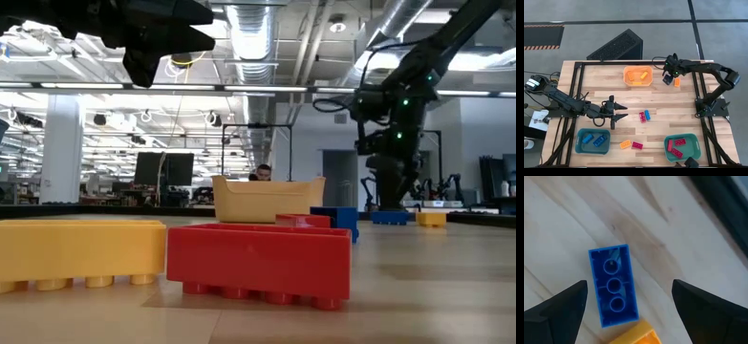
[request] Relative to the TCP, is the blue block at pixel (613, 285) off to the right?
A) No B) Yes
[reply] A
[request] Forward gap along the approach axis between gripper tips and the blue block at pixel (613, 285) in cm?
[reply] 1.1 centimetres.
